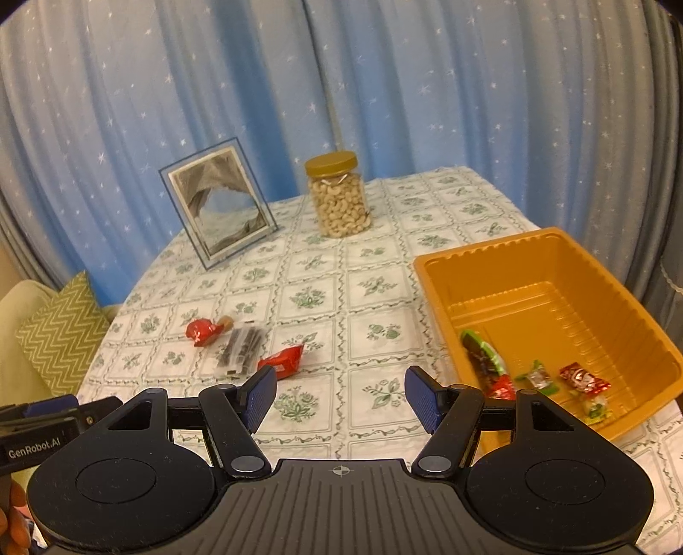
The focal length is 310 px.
The image puts the orange tray near (555, 265) at a depth of 343 mm.
The extra depth of pixel (607, 227) over pixel (220, 365) is 526 mm.
Weighing pixel (417, 176) against pixel (327, 315) for camera distance, the nearer is pixel (327, 315).
The camera sees pixel (311, 410) at a depth of 309 mm.
